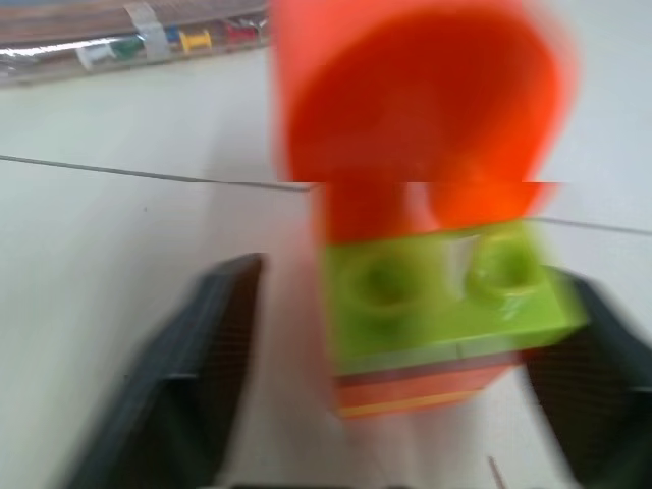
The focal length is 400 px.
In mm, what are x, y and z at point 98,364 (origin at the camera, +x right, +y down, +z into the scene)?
(-57, 31, 103)

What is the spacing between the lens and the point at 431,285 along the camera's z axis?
0.068m

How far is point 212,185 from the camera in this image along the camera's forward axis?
0.463ft

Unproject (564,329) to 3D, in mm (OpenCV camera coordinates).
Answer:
(43, 15, 69)

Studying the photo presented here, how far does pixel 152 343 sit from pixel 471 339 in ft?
0.169

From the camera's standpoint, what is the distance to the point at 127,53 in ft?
0.562

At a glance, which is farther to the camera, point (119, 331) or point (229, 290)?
point (119, 331)

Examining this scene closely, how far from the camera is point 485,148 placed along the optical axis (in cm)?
6.6

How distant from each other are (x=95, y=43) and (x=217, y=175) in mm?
82

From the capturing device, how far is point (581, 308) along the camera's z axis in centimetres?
7.3

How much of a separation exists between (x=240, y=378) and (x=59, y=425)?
4.9 cm

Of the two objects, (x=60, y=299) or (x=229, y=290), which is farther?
(x=60, y=299)

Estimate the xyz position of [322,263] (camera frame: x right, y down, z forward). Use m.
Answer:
(0.000, 0.004, 0.074)

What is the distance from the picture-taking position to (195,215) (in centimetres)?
13.3

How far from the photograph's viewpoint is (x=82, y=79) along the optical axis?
0.535 feet

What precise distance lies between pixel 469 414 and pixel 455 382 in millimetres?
30

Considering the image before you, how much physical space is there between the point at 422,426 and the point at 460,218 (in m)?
0.059

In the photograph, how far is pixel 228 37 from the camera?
19.0cm

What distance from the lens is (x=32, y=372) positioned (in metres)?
0.099
